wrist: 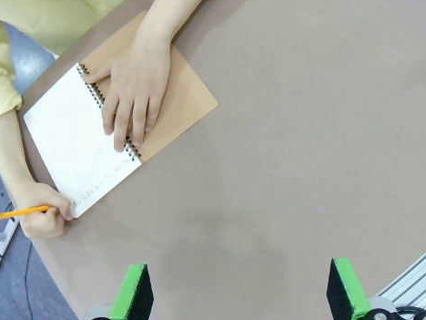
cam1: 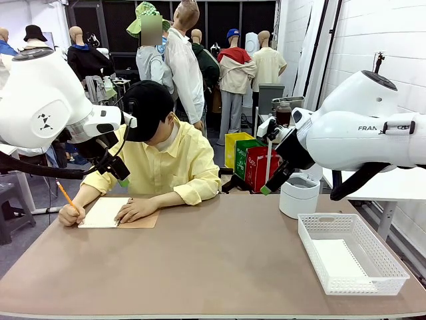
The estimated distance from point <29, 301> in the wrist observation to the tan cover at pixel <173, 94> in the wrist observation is 1.589 m.
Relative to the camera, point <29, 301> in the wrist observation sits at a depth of 1.452 m.
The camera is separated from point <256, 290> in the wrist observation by 0.422 m.
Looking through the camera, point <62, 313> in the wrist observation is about 1.414 m away.
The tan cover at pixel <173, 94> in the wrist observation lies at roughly 0.465 m from the camera.
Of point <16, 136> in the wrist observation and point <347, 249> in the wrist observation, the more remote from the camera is point <16, 136> in the wrist observation.
